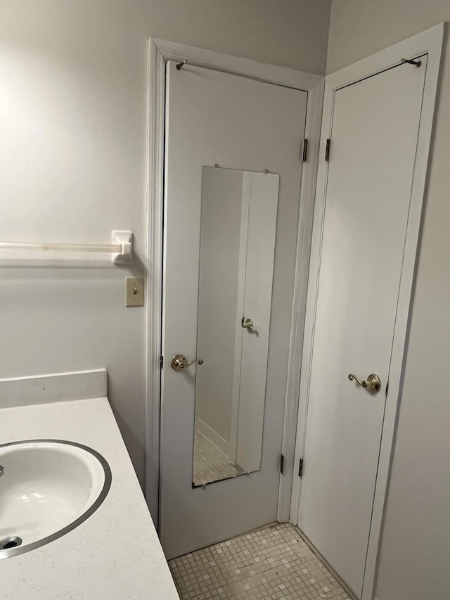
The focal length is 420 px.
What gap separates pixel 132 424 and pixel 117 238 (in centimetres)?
71

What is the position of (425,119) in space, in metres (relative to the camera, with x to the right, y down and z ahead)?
(0.61, -0.55, 1.29)

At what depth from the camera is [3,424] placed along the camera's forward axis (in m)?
1.26

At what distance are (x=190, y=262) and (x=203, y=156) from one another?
386mm

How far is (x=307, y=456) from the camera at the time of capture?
6.29 feet

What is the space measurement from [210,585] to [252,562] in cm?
21

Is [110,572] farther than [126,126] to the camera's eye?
No

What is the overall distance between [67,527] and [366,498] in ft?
3.80

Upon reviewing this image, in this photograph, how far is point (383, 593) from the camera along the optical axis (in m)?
1.56

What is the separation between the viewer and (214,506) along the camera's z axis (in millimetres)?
1860

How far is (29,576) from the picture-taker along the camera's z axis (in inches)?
29.8

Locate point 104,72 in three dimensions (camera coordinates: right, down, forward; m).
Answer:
(-0.39, -0.73, 1.36)

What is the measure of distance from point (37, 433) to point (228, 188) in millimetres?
1059

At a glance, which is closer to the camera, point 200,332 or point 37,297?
point 37,297

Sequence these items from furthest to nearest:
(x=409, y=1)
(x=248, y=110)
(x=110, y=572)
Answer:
(x=248, y=110) > (x=409, y=1) > (x=110, y=572)

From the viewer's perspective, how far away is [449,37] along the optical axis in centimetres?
122

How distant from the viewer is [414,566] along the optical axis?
4.68 ft

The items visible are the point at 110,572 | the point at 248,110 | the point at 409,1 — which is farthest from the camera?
the point at 248,110

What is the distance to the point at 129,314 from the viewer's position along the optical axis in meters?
1.54

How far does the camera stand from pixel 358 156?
5.11 ft

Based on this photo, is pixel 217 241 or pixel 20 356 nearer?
pixel 20 356

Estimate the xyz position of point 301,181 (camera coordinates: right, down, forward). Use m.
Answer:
(0.31, -0.49, 1.74)

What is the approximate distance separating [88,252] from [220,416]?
0.87 meters
